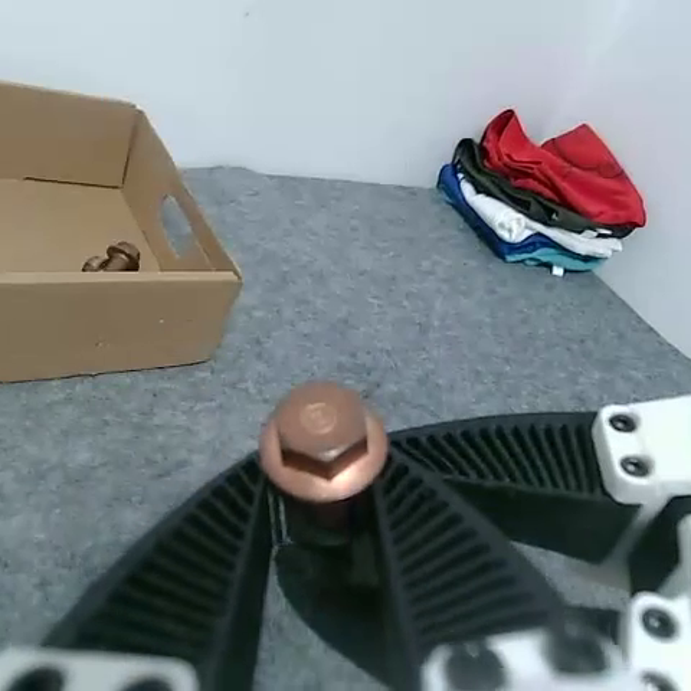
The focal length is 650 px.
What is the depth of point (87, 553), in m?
0.279
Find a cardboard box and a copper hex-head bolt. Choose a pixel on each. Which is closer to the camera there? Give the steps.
Cardboard box: at (48, 176), depth ≈ 45.4 cm
Copper hex-head bolt: at (323, 439), depth ≈ 10.6 cm
Depths: 10.6 < 45.4
Answer: copper hex-head bolt
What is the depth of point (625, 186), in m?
0.731
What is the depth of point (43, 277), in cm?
29.4
